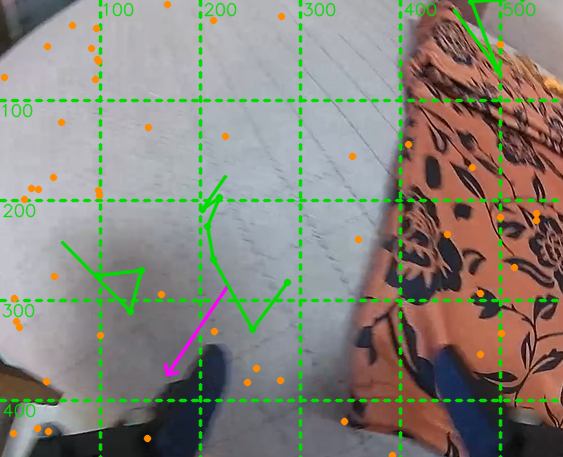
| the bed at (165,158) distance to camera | 7.7 inches |
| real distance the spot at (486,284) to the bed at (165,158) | 8.1 inches |
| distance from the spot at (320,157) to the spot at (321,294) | 3.5 inches |
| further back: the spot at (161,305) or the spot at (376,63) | the spot at (376,63) |
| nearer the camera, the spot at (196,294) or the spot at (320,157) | the spot at (196,294) |
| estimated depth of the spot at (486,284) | 6.5 inches |
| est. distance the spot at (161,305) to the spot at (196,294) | 0.7 inches |
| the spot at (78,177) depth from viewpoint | 7.3 inches |
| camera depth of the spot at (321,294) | 6.4 inches |
